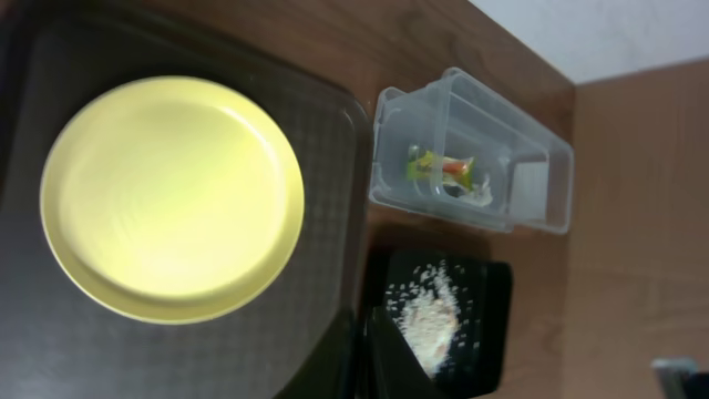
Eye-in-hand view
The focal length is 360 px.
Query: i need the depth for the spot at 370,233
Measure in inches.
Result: Looks like 16.4 inches.
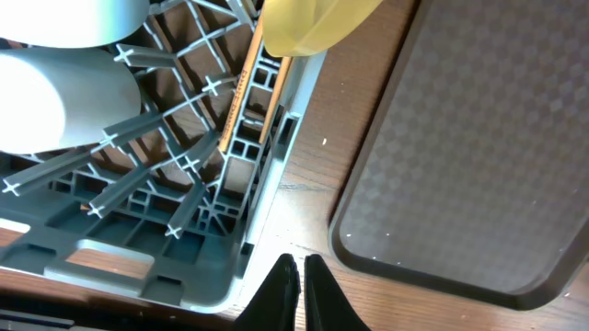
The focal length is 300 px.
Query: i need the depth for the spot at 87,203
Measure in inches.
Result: Looks like 10.9 inches.
